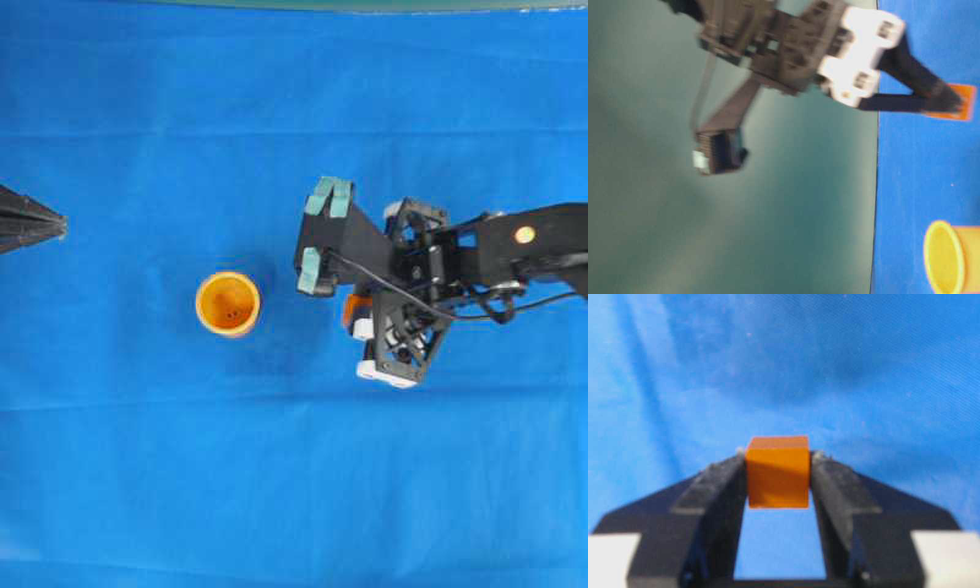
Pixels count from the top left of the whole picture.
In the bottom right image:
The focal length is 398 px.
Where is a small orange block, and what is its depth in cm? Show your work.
Position in the image: (778, 471)
Endpoints: (777, 437), (777, 508)
Span in the image = 508 - 437 = 71 px
Real span ~ 2.9 cm
Depth = focal length * real span / span in the image = 398 * 2.9 / 71 = 16.3 cm
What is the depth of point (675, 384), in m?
0.23
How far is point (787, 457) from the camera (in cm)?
15.2
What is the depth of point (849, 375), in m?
0.22
